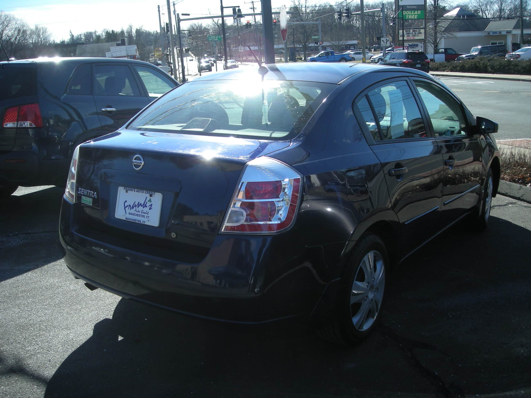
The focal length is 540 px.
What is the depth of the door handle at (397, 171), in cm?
297.0
